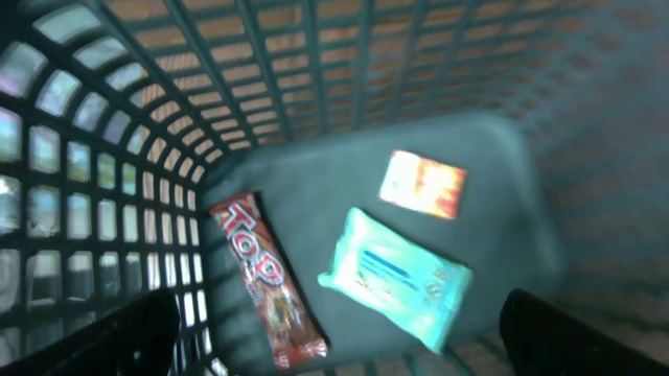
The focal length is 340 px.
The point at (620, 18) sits 23.0cm from the camera.
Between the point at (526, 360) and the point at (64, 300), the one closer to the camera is the point at (526, 360).
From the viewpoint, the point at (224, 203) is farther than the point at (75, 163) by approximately 13.9cm.
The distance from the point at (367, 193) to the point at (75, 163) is 24.9cm.
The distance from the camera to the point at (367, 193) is 36.3cm.
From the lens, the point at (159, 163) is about 28.0cm away.
